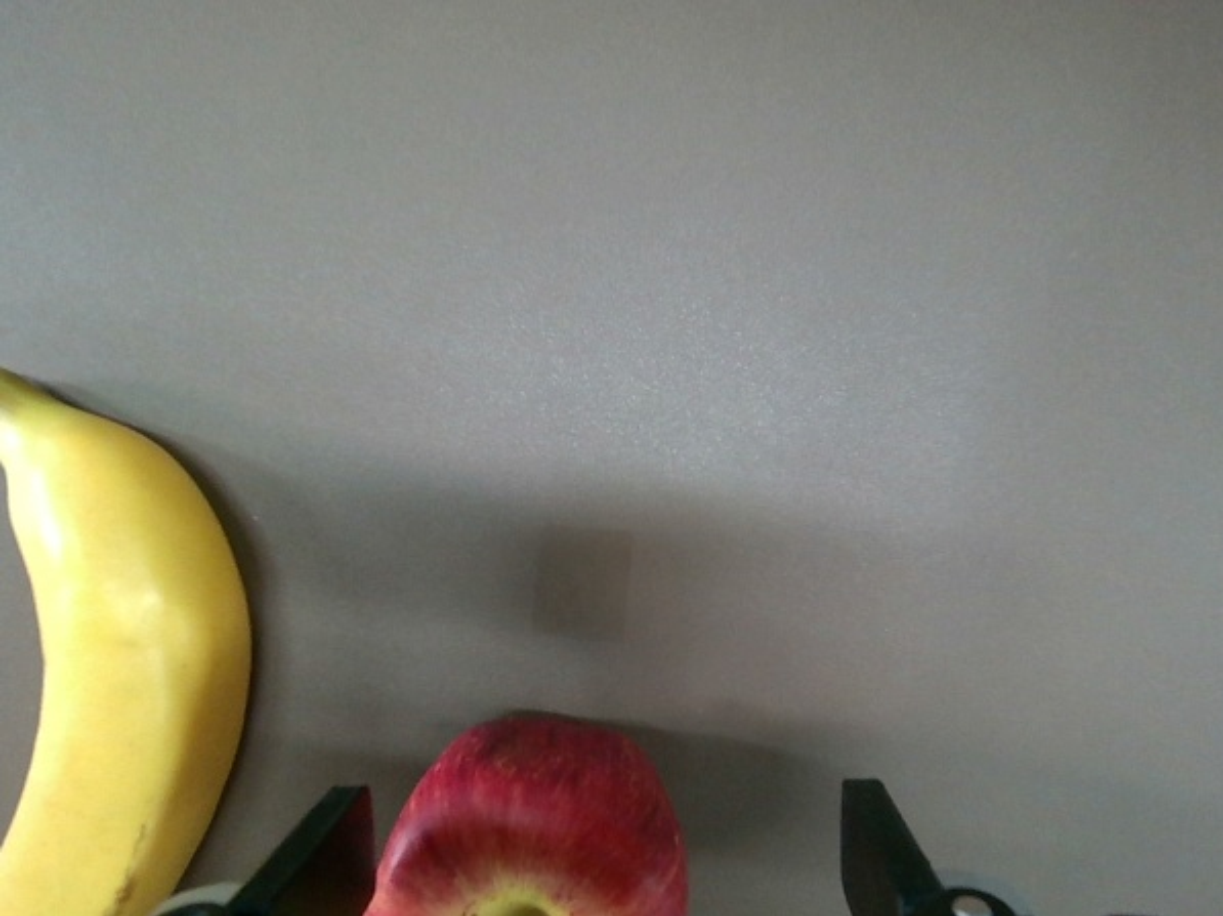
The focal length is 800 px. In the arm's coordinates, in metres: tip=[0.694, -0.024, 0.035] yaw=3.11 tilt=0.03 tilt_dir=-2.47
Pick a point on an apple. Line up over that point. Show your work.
Apple: at (529, 849)
Where the gripper would land: (614, 776)
Error right in the image ≈ -0.017 m
Error up in the image ≈ -0.008 m
Image right, in the arm's axes = (cos(yaw), sin(yaw)) = (cos(3.11), sin(3.11)) = (-1.000, 0.032)
Image up, in the arm's axes = (-sin(yaw), cos(yaw)) = (-0.032, -1.000)
Move = error right × image right + error up × image up = -0.017 × (-1.000, 0.032) + (-0.008) × (-0.032, -1.000) = (0.017, 0.007) m
New position = tip + move = (0.694, -0.024) + (0.017, 0.007) = (0.711, -0.017) m
Distance to move = √(0.017² + 0.007²) = 0.018 m
Lined up before moving (within 0.02 m)? 0.018 < 0.02, so yes
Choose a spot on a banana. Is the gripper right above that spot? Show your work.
Banana: at (113, 695)
Where the gripper would land: (614, 776)
Error right in the image ≈ -0.110 m
Error up in the image ≈ 0.022 m
Image right, in the arm's axes = (cos(yaw), sin(yaw)) = (cos(3.11), sin(3.11)) = (-1.000, 0.032)
Image up, in the arm's axes = (-sin(yaw), cos(yaw)) = (-0.032, -1.000)
Move = error right × image right + error up × image up = -0.110 × (-1.000, 0.032) + 0.022 × (-0.032, -1.000) = (0.109, -0.026) m
New position = tip + move = (0.694, -0.024) + (0.109, -0.026) = (0.803, -0.050) m
Distance to move = √(0.109² + (-0.026)²) = 0.112 m
Lined up (within 0.02 m)? 0.112 ≥ 0.02, so no
